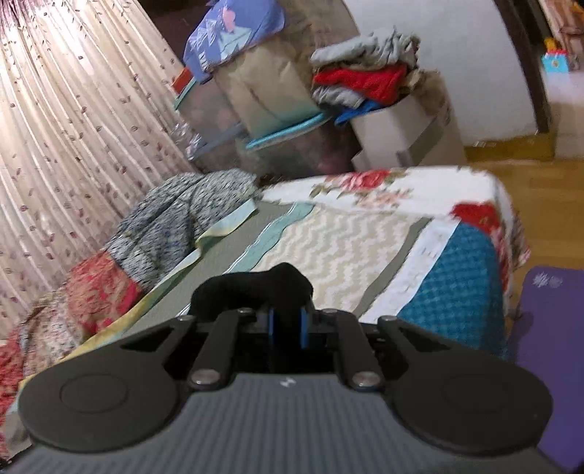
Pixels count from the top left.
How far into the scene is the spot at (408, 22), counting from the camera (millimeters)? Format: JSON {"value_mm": 987}
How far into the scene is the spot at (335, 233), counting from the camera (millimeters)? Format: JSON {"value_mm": 443}
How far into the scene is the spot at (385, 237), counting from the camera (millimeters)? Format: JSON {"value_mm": 364}
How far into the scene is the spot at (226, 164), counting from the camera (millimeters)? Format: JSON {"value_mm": 1229}
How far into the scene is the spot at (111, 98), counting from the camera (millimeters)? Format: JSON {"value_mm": 1169}
